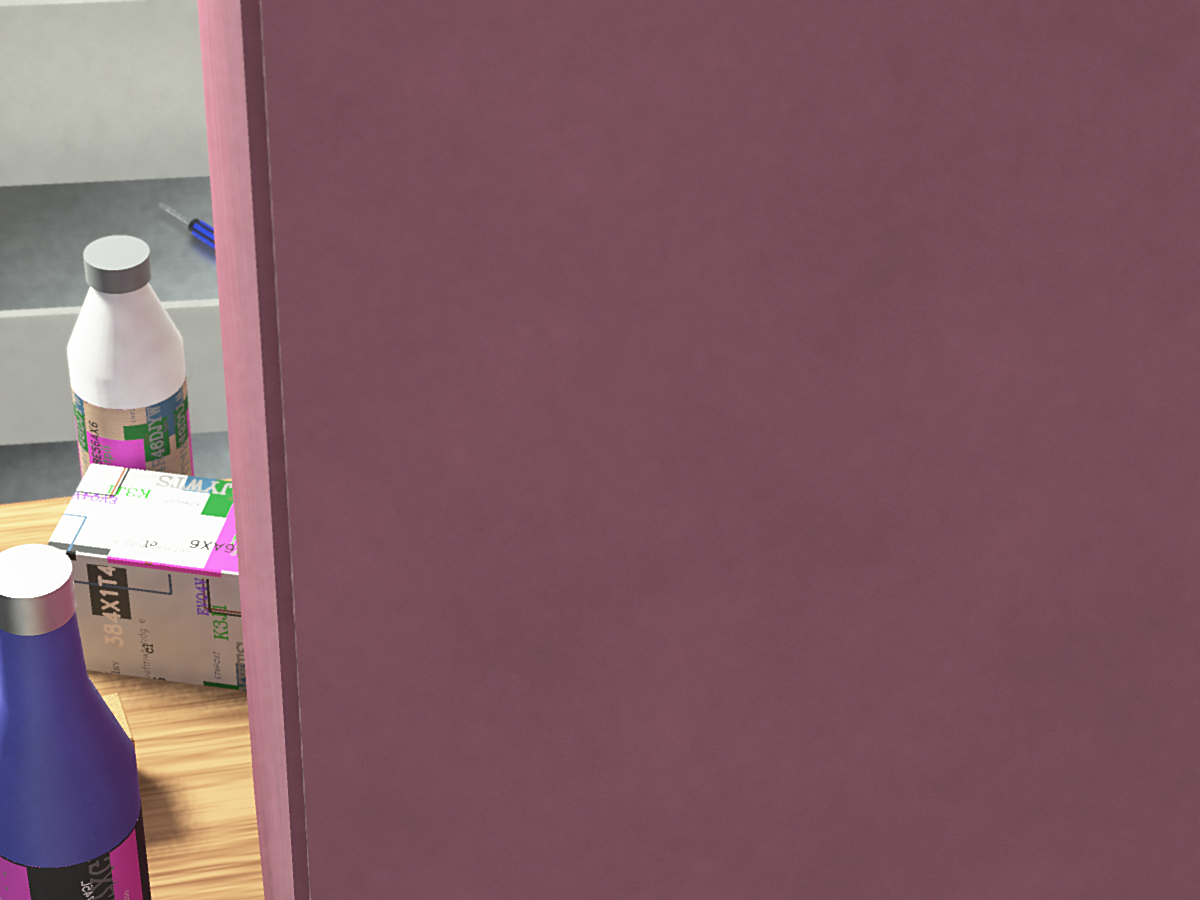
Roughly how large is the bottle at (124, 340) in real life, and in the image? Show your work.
True size ~ 11.2 cm
Opposite edges: (115, 235), (136, 468)
Size in the image = sqrt((136 - 115)**2 + (468 - 235)**2) = 234 px
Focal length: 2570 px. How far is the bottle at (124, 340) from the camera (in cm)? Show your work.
Depth = focal length * true size / size in the image = 2570 * 11.2 / 234 = 123.0 cm
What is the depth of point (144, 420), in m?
1.207
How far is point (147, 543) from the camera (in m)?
1.170
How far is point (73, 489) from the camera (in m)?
2.507
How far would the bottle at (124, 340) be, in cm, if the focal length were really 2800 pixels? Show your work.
Depth = focal length * true size / size in the image = 2800 * 11.2 / 234 = 134.0 cm
